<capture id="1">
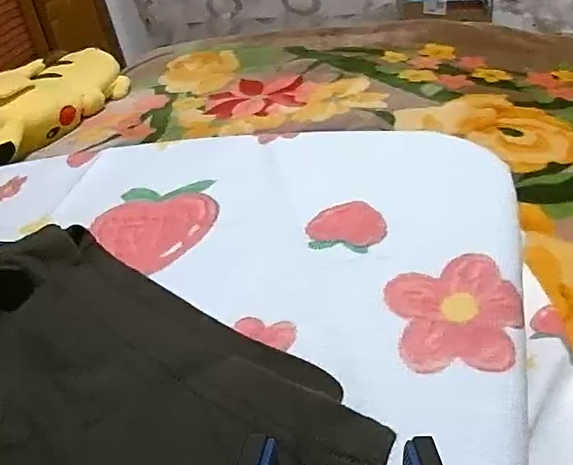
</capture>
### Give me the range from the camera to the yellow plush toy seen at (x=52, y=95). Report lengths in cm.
99 cm

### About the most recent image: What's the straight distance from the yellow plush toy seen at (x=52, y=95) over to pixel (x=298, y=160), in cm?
91 cm

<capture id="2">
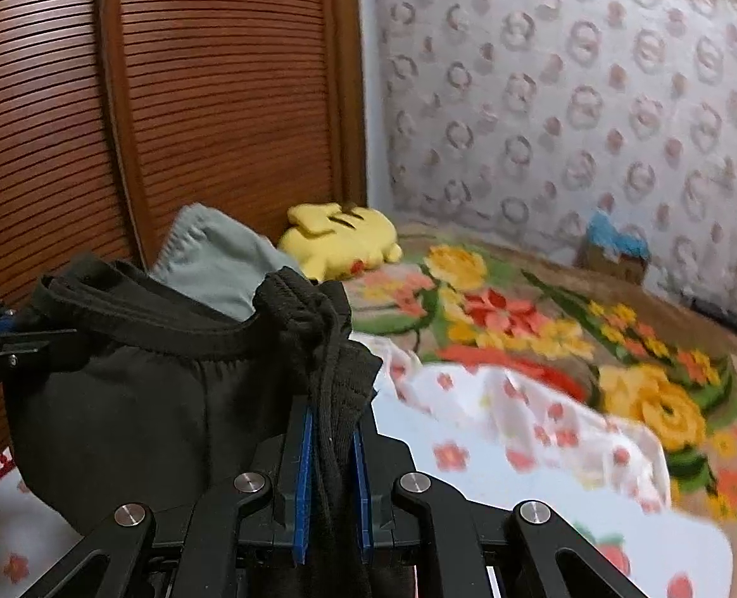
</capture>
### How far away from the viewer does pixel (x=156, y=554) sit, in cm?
6 cm

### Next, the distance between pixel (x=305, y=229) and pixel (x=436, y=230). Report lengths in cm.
57 cm

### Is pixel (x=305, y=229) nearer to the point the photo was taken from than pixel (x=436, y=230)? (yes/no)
yes

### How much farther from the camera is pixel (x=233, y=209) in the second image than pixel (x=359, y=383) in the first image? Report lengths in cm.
79 cm

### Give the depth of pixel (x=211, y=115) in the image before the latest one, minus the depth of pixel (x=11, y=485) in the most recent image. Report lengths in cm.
75 cm

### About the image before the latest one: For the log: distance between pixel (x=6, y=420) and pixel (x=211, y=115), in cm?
88 cm

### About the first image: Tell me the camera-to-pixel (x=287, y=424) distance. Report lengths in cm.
14 cm

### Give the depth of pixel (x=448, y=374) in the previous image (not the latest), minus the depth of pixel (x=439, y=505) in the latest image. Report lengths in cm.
7 cm

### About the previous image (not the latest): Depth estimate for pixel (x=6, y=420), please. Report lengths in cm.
16 cm

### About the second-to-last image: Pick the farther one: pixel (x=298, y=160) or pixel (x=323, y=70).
pixel (x=323, y=70)

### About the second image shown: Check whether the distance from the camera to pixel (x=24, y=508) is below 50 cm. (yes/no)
yes

